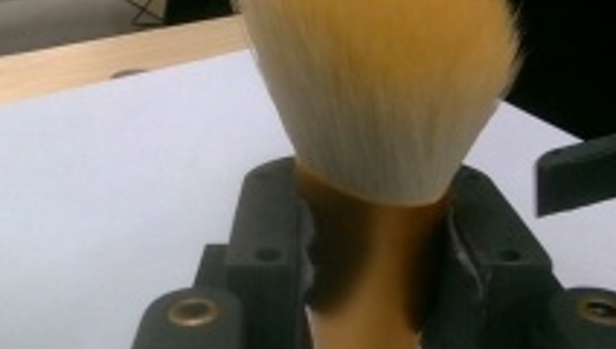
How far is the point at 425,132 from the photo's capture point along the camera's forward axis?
0.078 m

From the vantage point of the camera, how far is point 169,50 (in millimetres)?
563

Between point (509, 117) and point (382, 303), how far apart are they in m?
0.490

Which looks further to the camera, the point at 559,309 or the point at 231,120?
the point at 231,120

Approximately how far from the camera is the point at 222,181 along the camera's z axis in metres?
0.388

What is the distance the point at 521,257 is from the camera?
7.5cm

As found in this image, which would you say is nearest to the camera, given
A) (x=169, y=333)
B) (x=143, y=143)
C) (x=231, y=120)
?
(x=169, y=333)

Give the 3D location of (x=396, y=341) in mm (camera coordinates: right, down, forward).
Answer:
(14, 26, 98)

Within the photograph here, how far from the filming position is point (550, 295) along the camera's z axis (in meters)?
0.075

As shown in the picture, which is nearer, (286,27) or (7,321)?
(286,27)

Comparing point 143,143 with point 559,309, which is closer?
point 559,309

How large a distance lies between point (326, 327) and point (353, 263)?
0.015 meters

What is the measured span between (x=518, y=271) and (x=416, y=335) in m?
0.032

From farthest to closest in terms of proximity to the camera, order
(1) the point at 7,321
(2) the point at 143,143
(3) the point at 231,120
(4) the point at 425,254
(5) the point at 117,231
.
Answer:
1. (3) the point at 231,120
2. (2) the point at 143,143
3. (5) the point at 117,231
4. (1) the point at 7,321
5. (4) the point at 425,254

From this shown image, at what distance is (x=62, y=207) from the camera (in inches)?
13.33

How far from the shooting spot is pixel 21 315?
0.276 meters

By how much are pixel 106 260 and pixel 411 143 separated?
0.873ft

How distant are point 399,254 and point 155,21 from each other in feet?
6.935

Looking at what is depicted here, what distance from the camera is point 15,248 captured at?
0.308m

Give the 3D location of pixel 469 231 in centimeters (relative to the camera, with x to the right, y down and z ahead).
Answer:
(2.1, 0.7, 8.3)

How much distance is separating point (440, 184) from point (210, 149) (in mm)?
341

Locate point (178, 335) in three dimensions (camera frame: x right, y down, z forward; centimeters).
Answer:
(-1.4, 1.7, 6.7)

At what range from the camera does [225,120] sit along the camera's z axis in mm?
450
